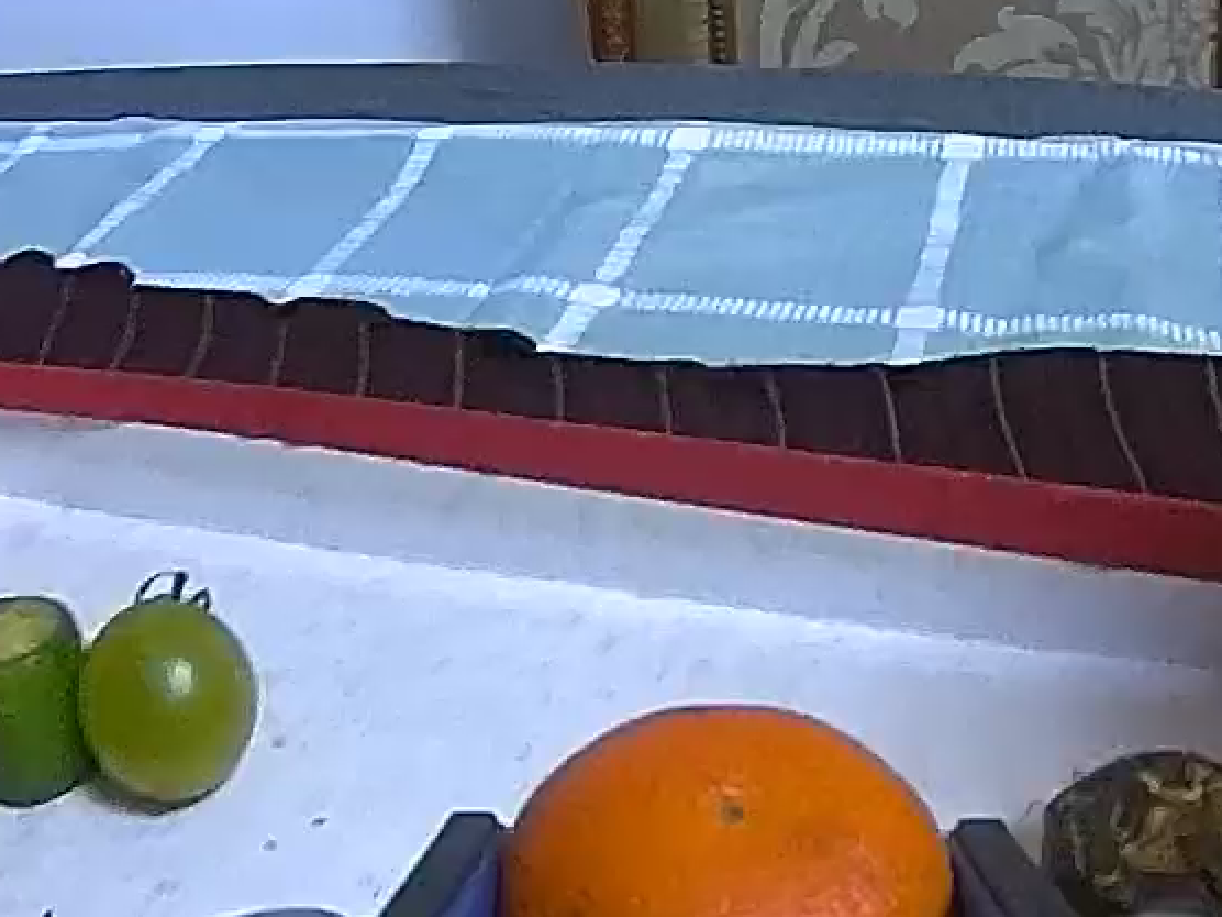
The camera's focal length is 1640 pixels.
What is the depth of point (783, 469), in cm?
30.9
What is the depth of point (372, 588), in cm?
32.9
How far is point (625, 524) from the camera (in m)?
0.32
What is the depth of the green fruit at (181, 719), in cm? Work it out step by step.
Actual span ~ 3.4 cm
Endpoints: (105, 625), (228, 778)
Apparent span = sqrt((228 - 105)**2 + (778 - 625)**2) = 196 px
Distance = focal length * actual span / apparent span = 1640 * 3.4 / 196 = 28.4 cm
